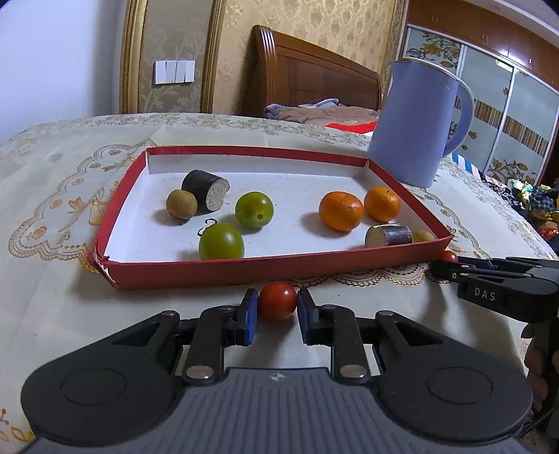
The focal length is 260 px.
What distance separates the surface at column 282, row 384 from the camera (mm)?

56 millimetres

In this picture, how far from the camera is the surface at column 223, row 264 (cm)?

16.0 centimetres

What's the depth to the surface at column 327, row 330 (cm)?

9.8 centimetres

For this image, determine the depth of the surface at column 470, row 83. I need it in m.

2.288 metres

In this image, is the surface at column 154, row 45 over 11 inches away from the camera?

Yes

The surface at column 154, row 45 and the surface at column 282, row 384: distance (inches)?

40.0 inches

